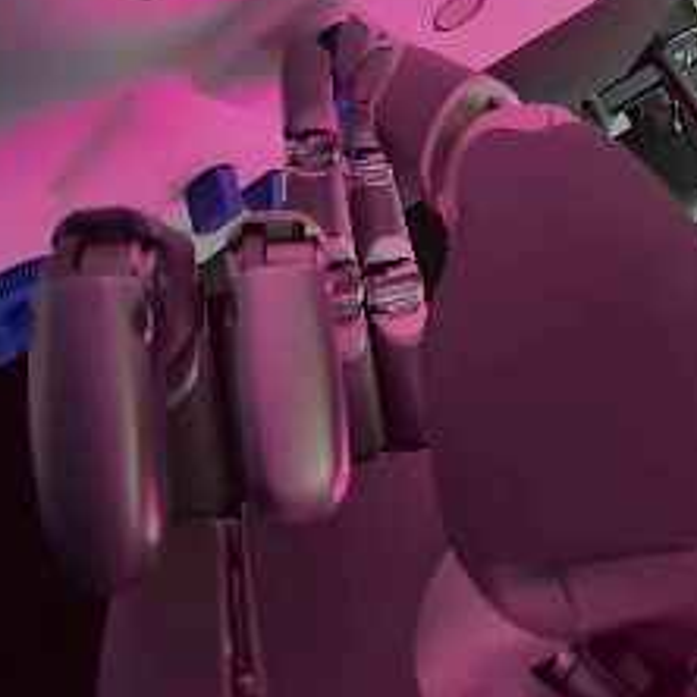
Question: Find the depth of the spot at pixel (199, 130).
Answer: 14.4 cm

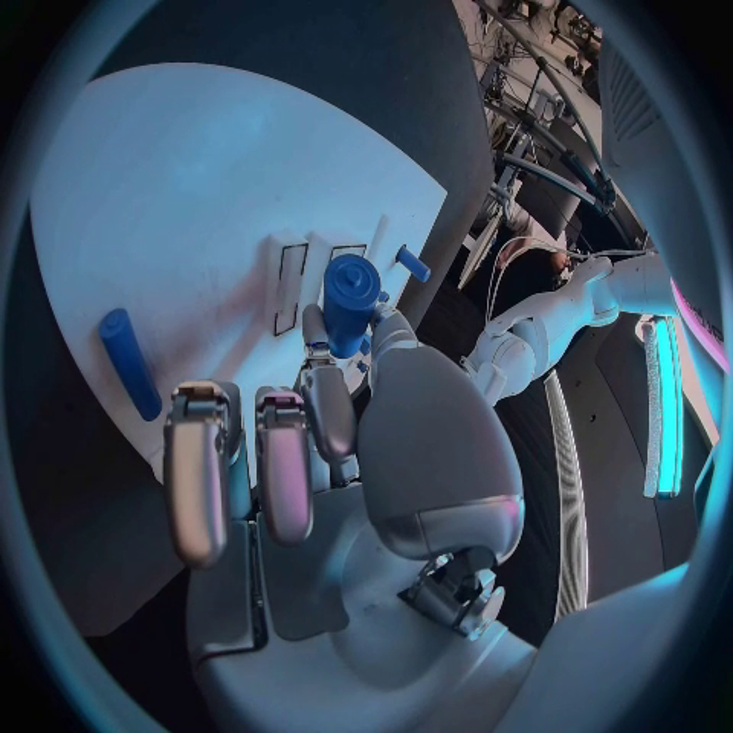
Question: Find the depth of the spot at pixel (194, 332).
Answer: 9.4 cm

